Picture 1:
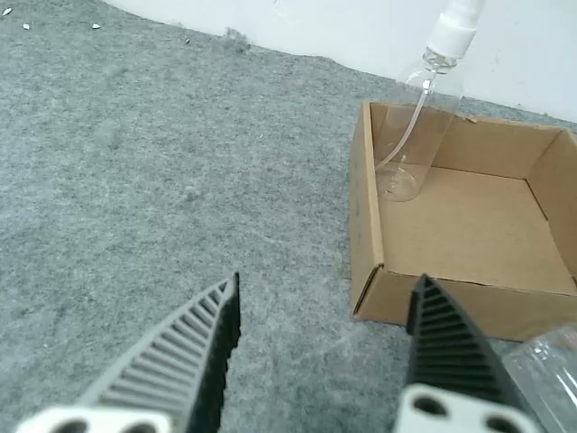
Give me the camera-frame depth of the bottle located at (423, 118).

Estimated at 25.9 centimetres.

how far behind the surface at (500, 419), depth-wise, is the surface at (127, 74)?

I'd say 30.8 centimetres.

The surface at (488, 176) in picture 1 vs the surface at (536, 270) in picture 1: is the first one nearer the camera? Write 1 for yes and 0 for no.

0

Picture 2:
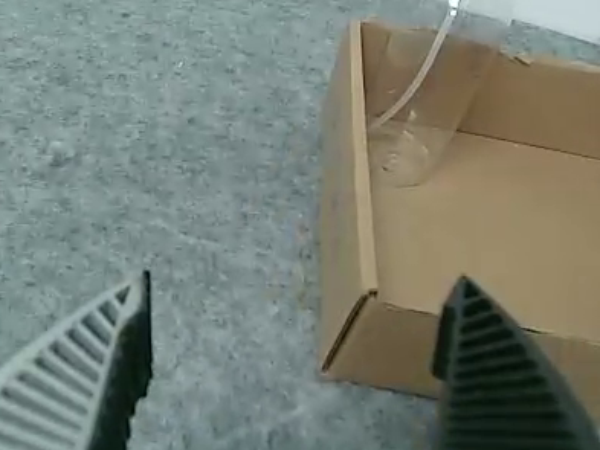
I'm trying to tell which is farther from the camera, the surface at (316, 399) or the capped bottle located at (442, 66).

The capped bottle located at (442, 66) is the farther one.

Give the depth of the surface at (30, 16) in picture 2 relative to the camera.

Close to 33.6 centimetres.

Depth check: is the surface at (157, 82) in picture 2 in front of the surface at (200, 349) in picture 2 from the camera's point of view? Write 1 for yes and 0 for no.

0

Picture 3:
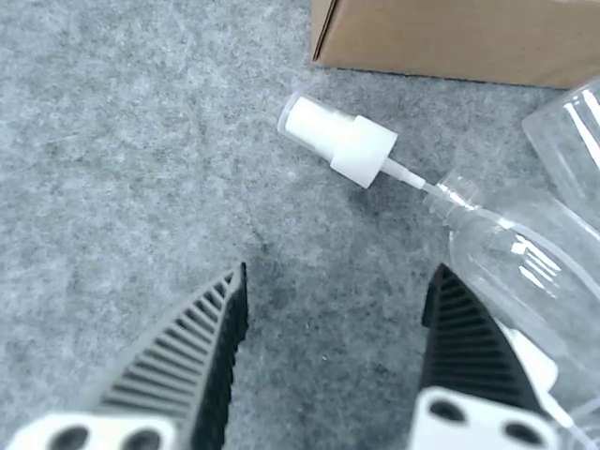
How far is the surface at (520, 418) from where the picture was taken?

The surface at (520, 418) sits about 6.9 centimetres away.

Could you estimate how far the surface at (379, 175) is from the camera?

It's about 15.4 centimetres away.

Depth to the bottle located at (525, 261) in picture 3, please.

15.0 centimetres from the camera.

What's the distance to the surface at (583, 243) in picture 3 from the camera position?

Approximately 15.4 centimetres.

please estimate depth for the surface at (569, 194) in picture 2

33.5 centimetres.

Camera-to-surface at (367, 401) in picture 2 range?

I'd say 22.1 centimetres.

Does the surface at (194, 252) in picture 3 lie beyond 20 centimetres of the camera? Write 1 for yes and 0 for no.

0

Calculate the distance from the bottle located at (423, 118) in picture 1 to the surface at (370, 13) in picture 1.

Looks like 20.9 centimetres.

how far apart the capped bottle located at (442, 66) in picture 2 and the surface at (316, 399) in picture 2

I get 14.2 centimetres.

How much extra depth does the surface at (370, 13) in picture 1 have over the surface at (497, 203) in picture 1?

10.2 centimetres farther.

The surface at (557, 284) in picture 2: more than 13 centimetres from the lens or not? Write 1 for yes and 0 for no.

1

